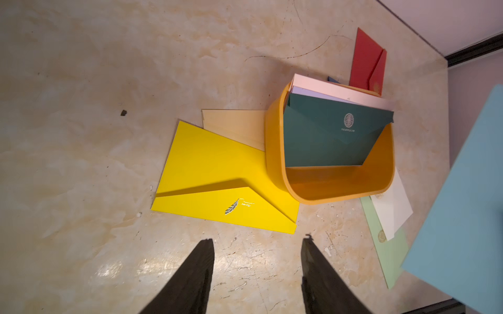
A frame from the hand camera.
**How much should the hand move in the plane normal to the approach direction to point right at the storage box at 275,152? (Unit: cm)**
Right 3.1 cm / down 2.2 cm.

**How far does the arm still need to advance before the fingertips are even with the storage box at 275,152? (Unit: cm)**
Around 15.1 cm.

